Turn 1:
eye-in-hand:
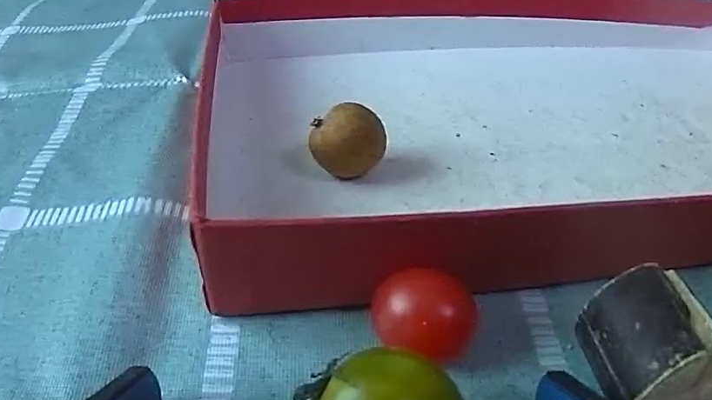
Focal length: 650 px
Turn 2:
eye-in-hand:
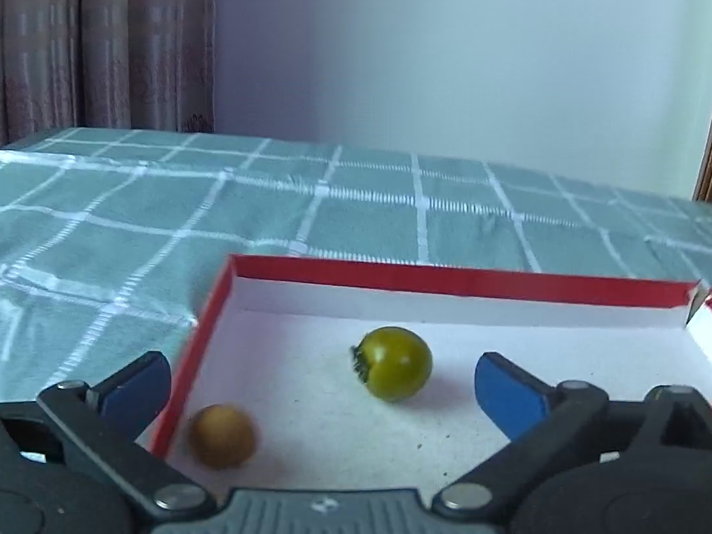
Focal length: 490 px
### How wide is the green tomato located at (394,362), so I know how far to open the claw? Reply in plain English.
It's about 3.3 cm across.

